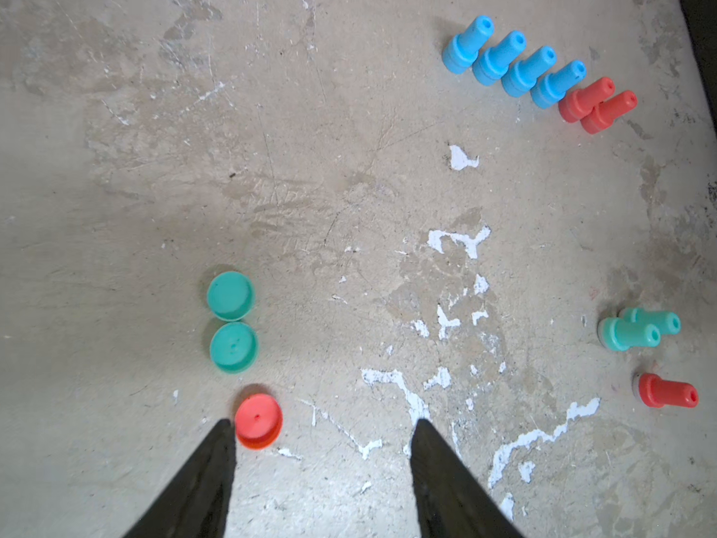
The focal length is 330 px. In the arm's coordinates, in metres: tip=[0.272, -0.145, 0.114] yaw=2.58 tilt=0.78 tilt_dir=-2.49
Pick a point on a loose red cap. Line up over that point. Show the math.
Loose red cap: pixel (258, 420)
Spot straight below the gripper: (269, 392)
Offset right in the picture ≈ -0.005 m
Offset up in the picture ≈ -0.014 m
Picture right, in the arm's axes = (cos(yaw), sin(yaw)) = (cos(2.58), sin(2.58)) = (-0.846, 0.533)
Picture up, in the arm's axes = (-sin(yaw), cos(yaw)) = (-0.533, -0.846)
Move = offset right × picture right + offset up × picture up = -0.005 × (-0.846, 0.533) + (-0.014) × (-0.533, -0.846) = (0.012, 0.009) m
Goal = tip + move = (0.272, -0.145) + (0.012, 0.009) = (0.284, -0.136) m
Distance to move = √(0.012² + 0.009²) = 0.015 m
Already lined up (within 0.02 m)? 0.015 < 0.02, so yes
